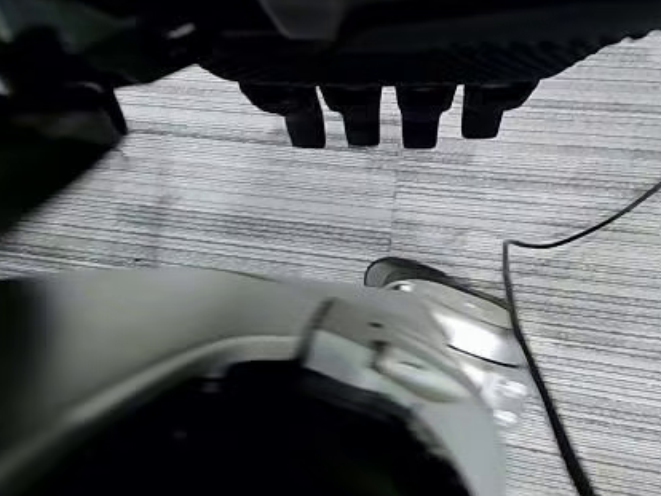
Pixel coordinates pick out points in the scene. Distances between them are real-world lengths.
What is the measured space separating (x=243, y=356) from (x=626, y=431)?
23.47 inches

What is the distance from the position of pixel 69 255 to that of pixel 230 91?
0.344m

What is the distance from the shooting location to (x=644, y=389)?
538 millimetres

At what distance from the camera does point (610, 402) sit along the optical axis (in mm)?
549

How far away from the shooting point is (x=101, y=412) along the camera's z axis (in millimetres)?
88

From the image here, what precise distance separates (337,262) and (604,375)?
360 mm

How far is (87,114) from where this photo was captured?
0.392ft

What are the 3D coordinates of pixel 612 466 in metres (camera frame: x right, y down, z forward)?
(0.337, 0.262, 0.549)

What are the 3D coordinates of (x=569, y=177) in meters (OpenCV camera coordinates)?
(0.293, -0.087, 0.561)

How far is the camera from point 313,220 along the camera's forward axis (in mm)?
655

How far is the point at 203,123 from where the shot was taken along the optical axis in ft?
2.312

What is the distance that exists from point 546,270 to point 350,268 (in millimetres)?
250

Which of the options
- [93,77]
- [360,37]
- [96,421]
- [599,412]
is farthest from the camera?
[599,412]

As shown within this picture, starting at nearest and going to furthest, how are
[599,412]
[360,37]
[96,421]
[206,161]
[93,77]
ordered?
1. [360,37]
2. [96,421]
3. [93,77]
4. [599,412]
5. [206,161]

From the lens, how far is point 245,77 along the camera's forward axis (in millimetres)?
96

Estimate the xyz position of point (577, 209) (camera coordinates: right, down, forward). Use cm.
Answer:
(30.2, -4.7, 55.8)

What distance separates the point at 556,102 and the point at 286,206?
0.374 metres

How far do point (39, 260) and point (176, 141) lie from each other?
28.3 cm

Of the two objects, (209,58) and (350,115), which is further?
(350,115)

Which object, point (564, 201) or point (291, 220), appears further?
point (291, 220)

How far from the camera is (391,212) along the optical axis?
2.045ft

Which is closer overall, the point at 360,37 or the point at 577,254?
the point at 360,37

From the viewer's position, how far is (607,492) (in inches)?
21.65
